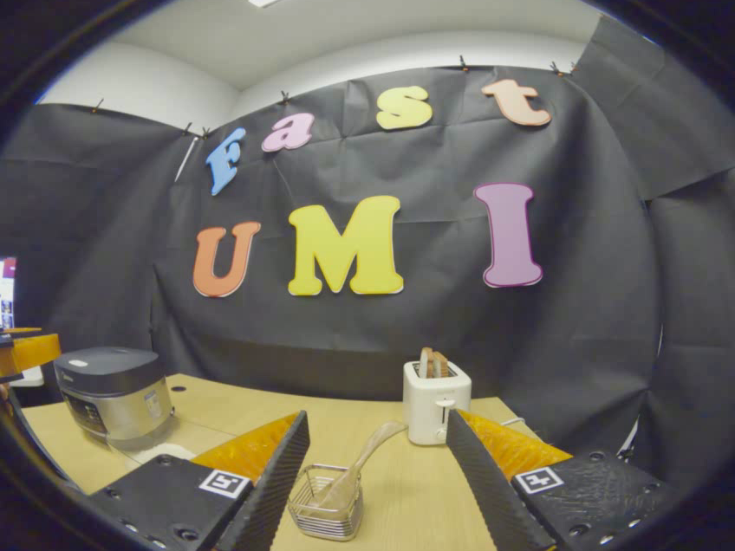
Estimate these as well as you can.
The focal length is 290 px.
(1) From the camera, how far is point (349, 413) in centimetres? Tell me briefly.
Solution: Somewhere near 64.9 cm.
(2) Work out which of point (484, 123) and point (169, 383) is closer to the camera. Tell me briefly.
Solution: Point (484, 123), it seems.
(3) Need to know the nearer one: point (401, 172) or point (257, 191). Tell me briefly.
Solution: I'd say point (401, 172).
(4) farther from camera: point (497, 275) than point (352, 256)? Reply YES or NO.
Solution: NO
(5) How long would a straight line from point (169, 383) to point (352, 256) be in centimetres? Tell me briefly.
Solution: 86.2 cm or so.
